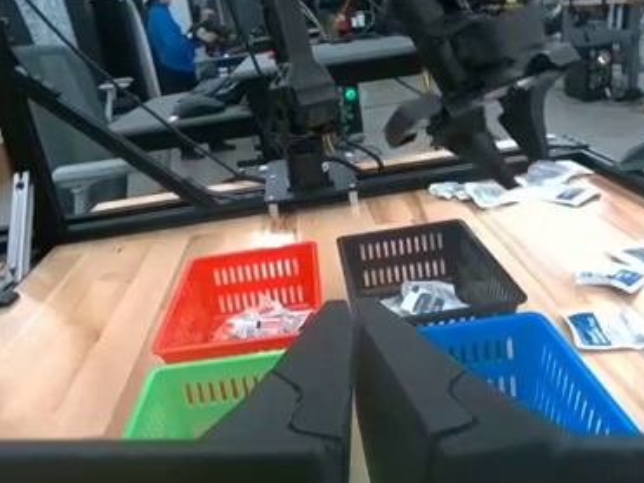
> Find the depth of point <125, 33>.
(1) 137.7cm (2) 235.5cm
2
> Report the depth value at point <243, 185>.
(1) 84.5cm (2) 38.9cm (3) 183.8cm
1
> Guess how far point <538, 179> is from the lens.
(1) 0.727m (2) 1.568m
1
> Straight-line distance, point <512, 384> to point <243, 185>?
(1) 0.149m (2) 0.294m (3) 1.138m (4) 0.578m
4
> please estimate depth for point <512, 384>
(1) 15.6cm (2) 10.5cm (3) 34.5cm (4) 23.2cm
3
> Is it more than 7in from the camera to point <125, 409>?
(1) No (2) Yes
2
